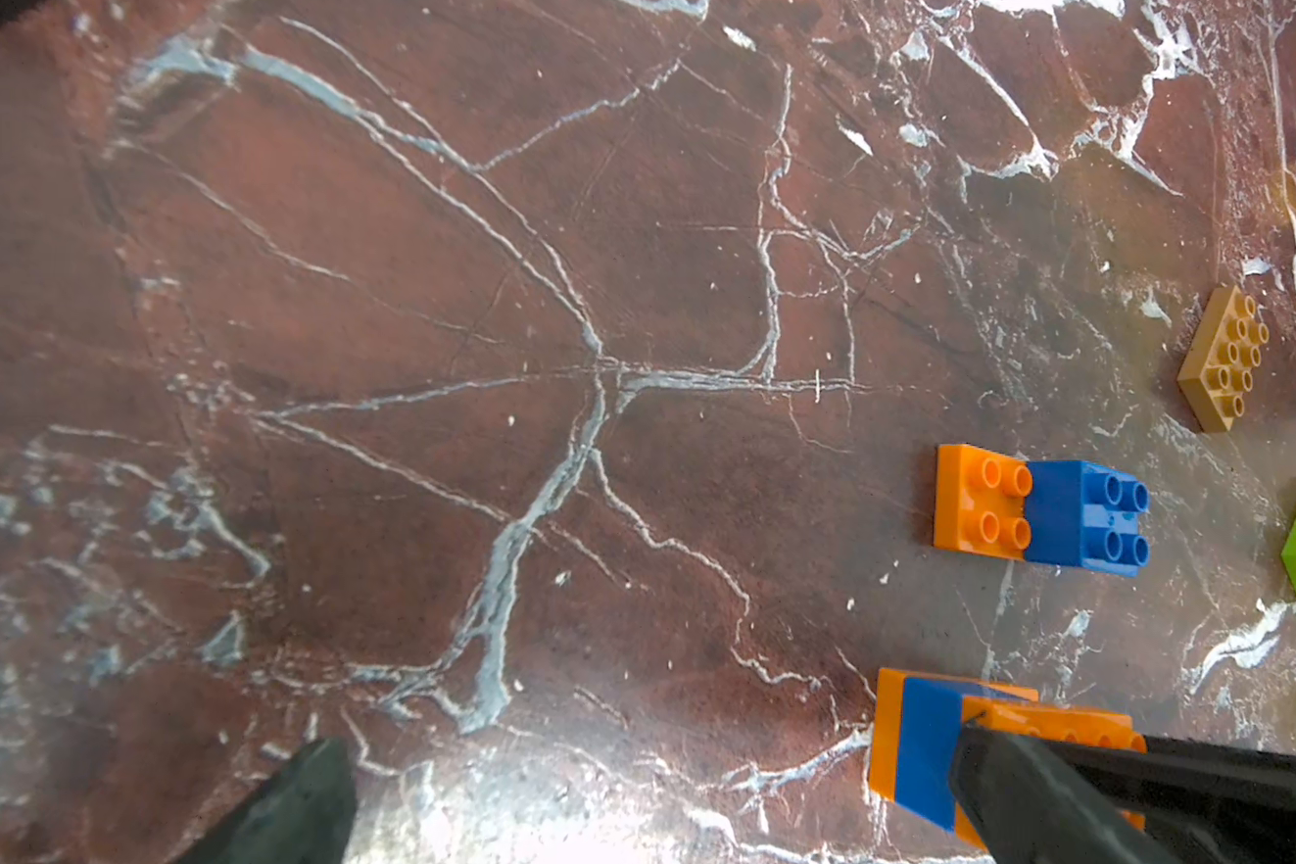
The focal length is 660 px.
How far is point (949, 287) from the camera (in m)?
0.23
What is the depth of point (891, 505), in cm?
20.6
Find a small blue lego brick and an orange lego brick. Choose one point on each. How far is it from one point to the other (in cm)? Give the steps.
Small blue lego brick: pixel (1089, 503), depth ~ 20.8 cm
Orange lego brick: pixel (984, 482), depth ~ 20.6 cm
Offset across the image ~ 3.5 cm
Depth offset = 20.8 - 20.6 = 0.2 cm
Total distance = sqrt(offset across the image**2 + depth offset**2) = sqrt(3.5**2 + 0.2**2) = 3.5 cm
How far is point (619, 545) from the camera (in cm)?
16.1
